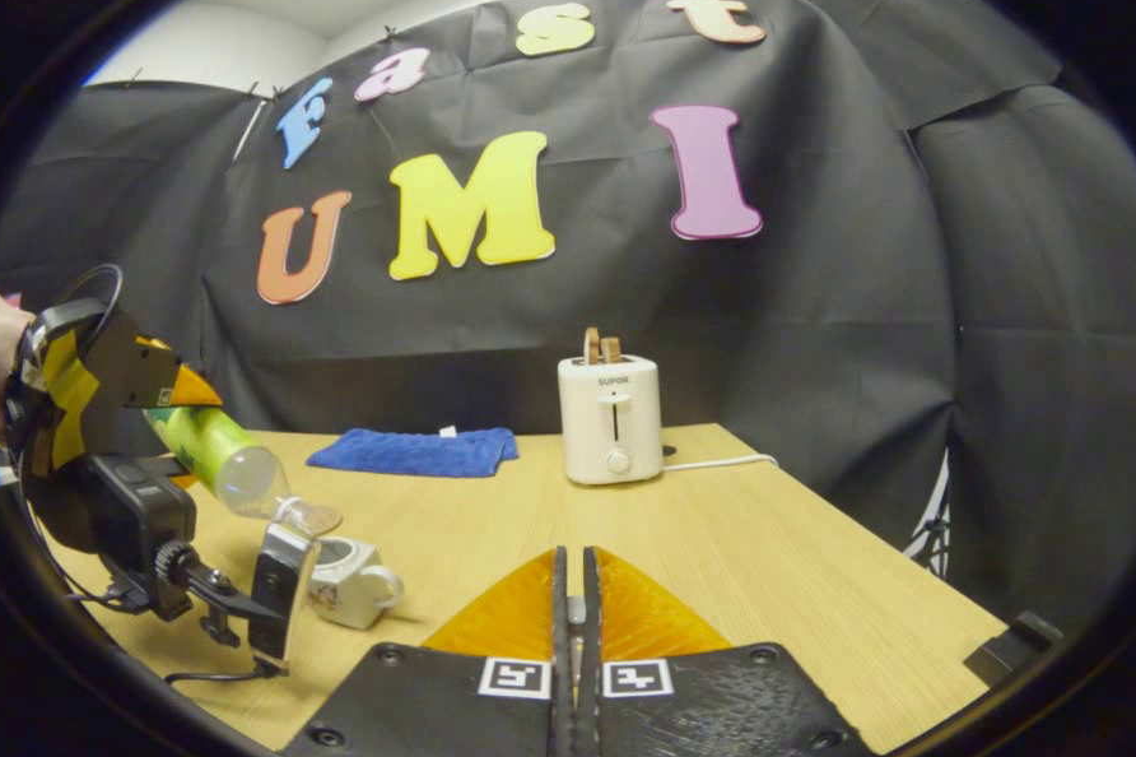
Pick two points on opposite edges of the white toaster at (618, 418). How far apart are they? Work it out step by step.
Physical span ≈ 12.3 cm
Edge pixels: (562, 422), (660, 416)
Apparent span = √((660 - 562)² + (422 - 416)²) = 98 px
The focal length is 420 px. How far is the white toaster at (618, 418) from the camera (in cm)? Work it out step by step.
Distance = focal length · physical span / apparent span = 420 · 12.3 / 98 = 52.7 cm
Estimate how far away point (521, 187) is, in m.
0.73
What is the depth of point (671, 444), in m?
0.69
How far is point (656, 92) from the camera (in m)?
0.63
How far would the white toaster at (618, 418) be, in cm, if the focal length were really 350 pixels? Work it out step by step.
Distance = focal length · physical span / apparent span = 350 · 12.3 / 98 = 43.9 cm
